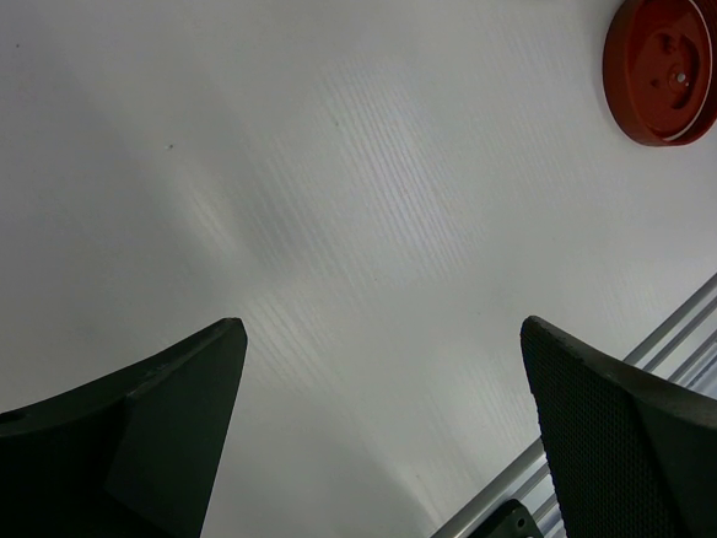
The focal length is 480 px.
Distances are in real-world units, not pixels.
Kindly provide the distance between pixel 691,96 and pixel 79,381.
0.449 m.
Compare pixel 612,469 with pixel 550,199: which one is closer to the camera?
Pixel 612,469.
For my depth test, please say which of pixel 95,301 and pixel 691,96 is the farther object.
Pixel 691,96.
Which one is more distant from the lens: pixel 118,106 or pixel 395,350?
Pixel 395,350.
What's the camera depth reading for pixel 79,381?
0.234 m.
